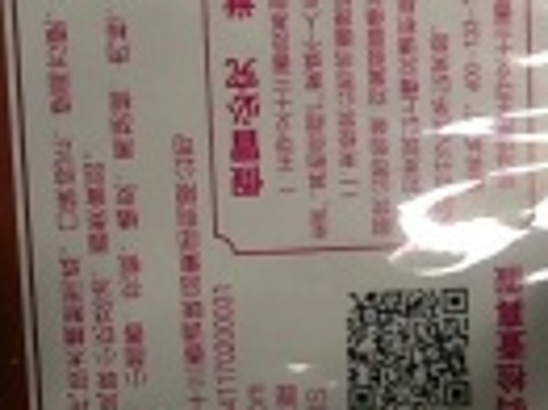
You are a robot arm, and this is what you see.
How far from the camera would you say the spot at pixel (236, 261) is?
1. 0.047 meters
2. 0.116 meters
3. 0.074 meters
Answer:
3
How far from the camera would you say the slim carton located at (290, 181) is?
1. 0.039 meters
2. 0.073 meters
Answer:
2
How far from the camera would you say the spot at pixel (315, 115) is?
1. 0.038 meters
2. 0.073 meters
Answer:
2
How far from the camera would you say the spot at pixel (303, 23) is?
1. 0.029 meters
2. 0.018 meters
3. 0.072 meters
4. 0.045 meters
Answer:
3
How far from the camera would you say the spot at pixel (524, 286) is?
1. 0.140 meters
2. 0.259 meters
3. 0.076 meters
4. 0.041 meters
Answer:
3
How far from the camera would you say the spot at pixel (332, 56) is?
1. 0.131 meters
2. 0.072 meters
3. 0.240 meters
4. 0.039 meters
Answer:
2
